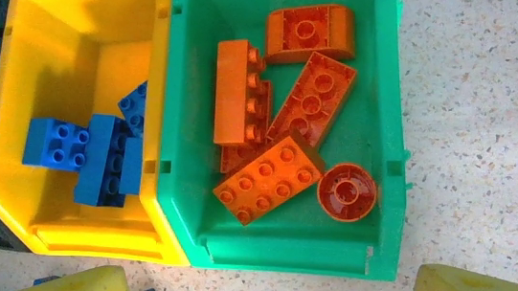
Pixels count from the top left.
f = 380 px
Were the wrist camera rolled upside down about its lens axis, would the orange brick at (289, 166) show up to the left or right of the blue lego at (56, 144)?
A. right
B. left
B
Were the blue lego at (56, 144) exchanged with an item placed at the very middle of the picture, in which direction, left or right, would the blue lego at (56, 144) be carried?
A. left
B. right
B
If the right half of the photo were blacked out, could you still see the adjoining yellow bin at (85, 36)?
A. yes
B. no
A
